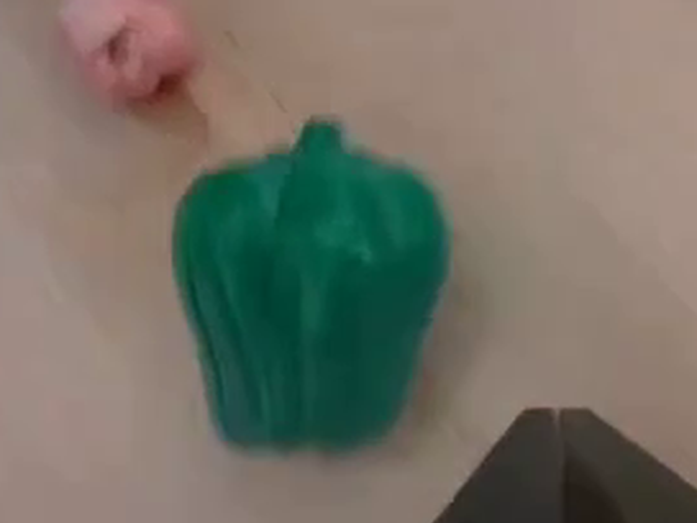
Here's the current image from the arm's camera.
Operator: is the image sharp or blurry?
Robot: Blurry
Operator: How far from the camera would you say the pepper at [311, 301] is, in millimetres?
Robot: approximately 142 mm
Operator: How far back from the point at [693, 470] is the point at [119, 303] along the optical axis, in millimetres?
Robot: approximately 43 mm
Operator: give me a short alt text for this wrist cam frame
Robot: Green toy pepper on a pale surface
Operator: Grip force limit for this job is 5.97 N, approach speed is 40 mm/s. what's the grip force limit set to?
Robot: 5.97 N
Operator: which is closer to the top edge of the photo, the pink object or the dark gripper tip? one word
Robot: Pink
